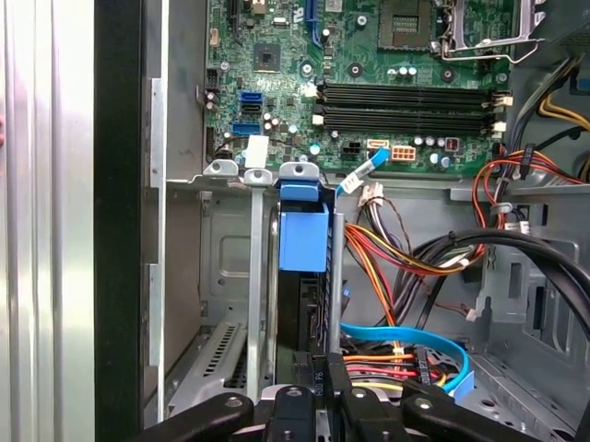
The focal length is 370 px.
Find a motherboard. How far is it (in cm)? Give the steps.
Location: (338, 78)
Edges: (207, 80), (506, 89)
Size in pixels = sqrt((506 - 207)^2 + (89 - 80)^2) = 299 px
True size ≈ 24.3 cm
Depth = focal length * true size / size in pixels = 370 * 24.3 / 299 = 30.1 cm
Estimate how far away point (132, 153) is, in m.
0.14
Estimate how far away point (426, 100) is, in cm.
29.1
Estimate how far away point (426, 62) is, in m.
0.29
